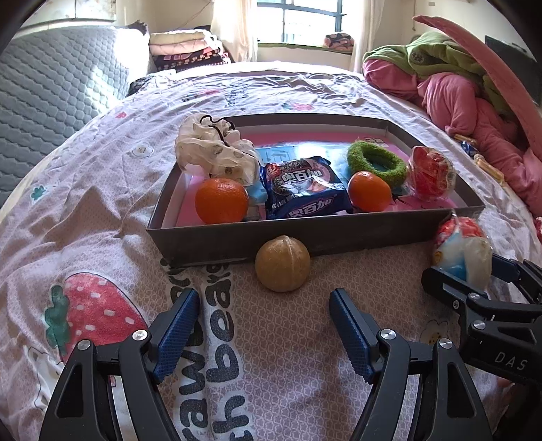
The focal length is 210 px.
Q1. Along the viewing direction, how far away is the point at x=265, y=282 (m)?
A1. Around 0.119 m.

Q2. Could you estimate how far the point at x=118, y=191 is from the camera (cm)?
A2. Its depth is about 20.5 cm.

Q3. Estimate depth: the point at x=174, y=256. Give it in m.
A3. The camera is 0.134 m from the point at x=174, y=256.

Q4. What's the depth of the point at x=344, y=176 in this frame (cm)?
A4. Maybe 21.0 cm.

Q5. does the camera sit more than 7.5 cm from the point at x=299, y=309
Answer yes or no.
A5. yes

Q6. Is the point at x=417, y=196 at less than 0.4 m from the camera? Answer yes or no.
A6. yes

